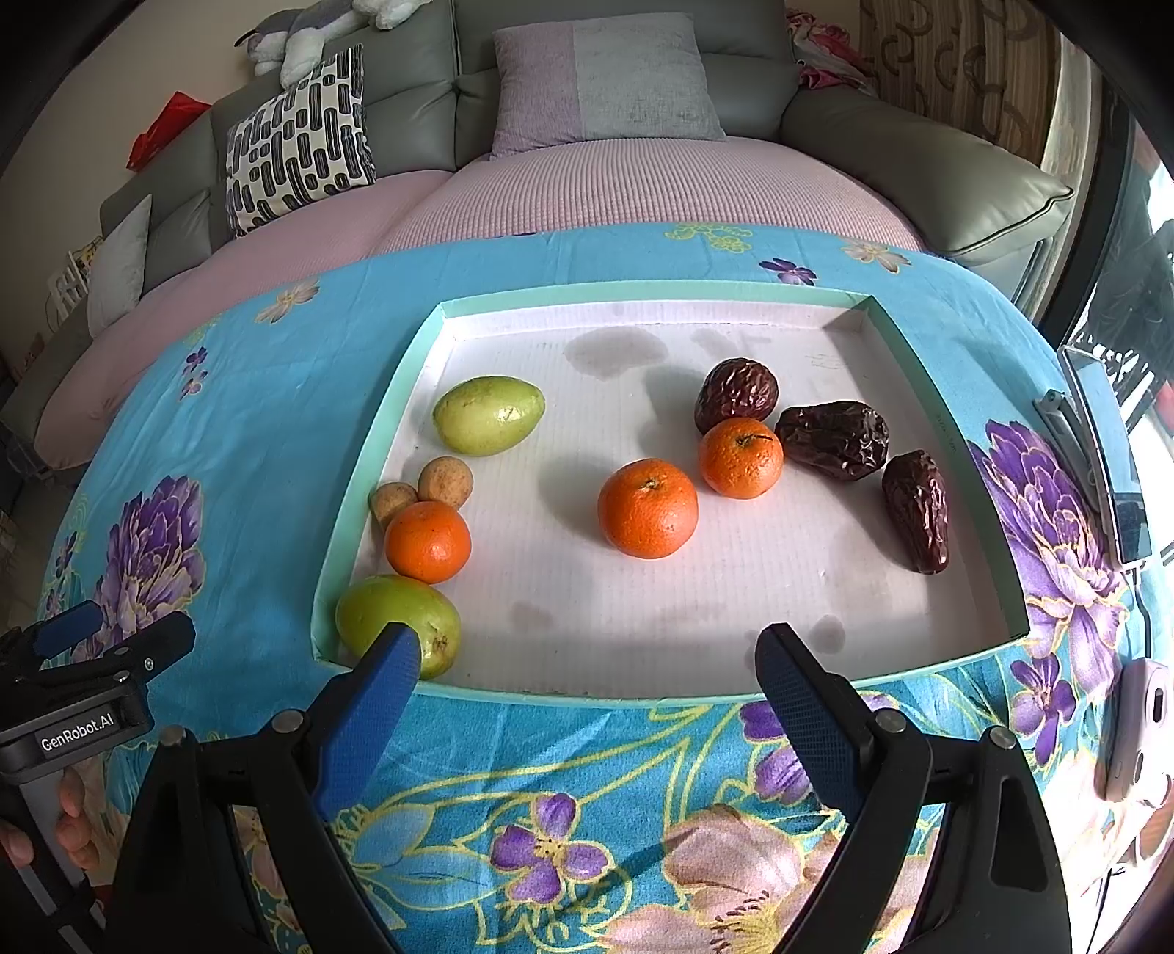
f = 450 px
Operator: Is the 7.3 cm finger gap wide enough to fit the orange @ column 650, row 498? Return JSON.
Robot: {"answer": true}
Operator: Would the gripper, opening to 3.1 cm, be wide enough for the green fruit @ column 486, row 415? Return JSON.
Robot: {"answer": false}
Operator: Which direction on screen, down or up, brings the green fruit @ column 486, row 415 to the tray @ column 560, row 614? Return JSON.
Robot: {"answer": "down"}
